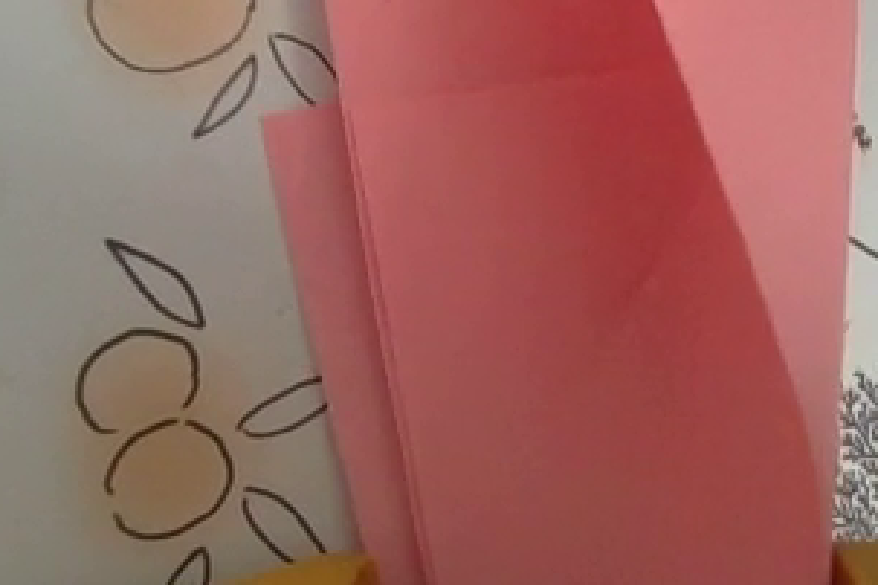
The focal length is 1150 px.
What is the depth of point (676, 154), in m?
0.091
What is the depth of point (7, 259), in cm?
8.1
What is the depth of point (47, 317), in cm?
8.3
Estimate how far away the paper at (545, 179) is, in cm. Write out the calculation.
True span ≈ 4.8 cm
Opposite edges: (276, 179), (850, 179)
Apparent span = 850 - 276 = 574 px
Distance = focal length · true span / apparent span = 1150 · 4.8 / 574 = 9.6 cm
